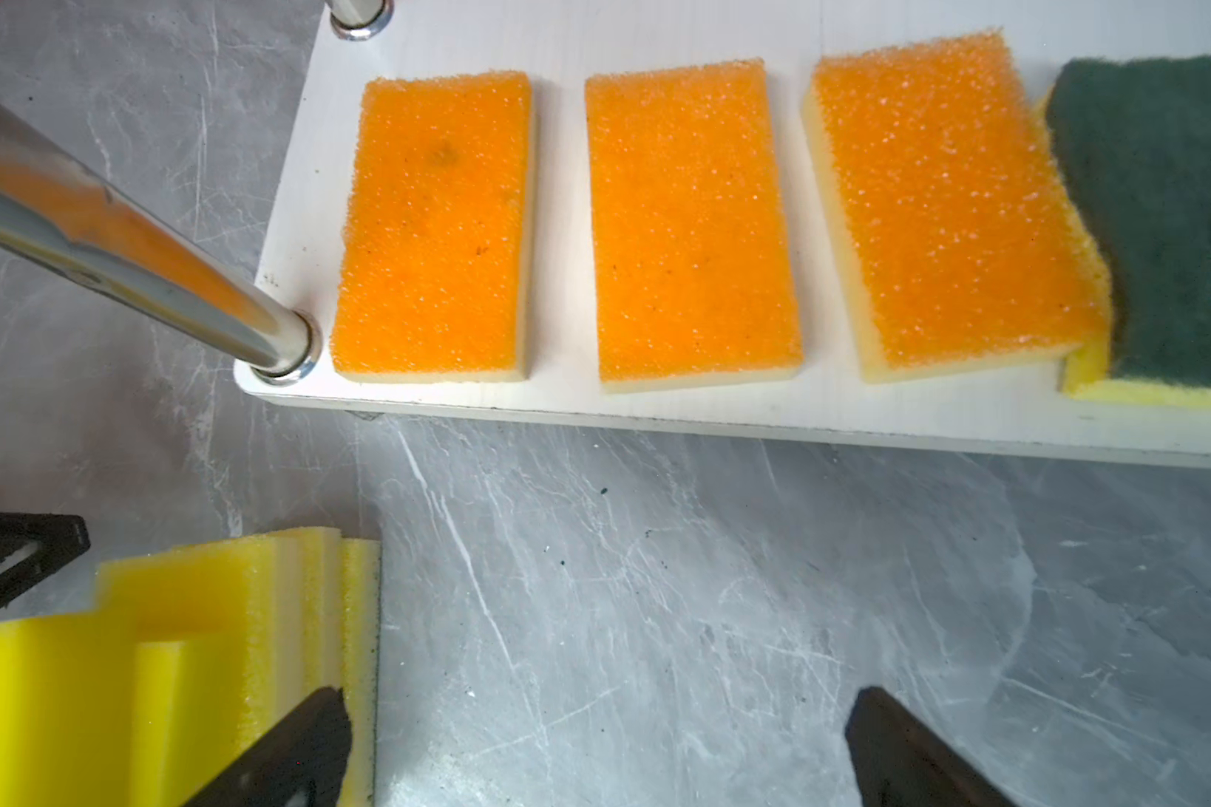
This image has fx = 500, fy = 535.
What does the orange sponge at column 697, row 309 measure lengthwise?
116 mm
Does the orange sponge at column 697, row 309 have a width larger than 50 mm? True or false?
True
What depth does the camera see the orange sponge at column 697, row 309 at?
171 mm
